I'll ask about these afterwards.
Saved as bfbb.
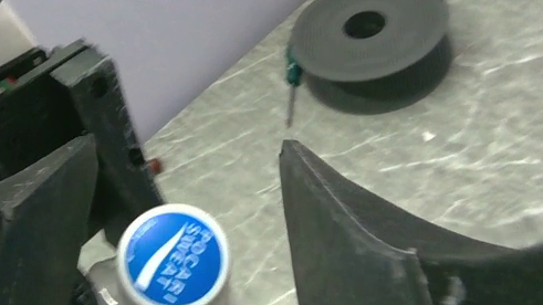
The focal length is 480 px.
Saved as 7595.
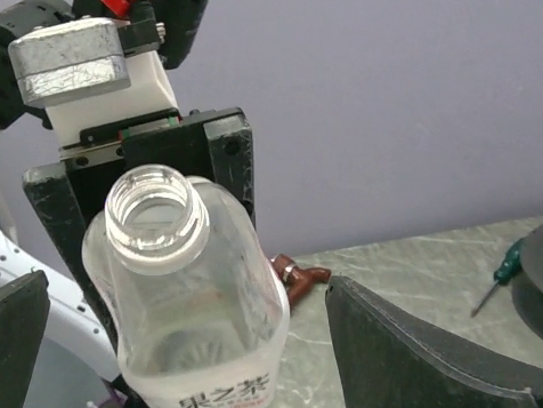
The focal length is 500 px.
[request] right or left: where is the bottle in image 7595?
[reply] left
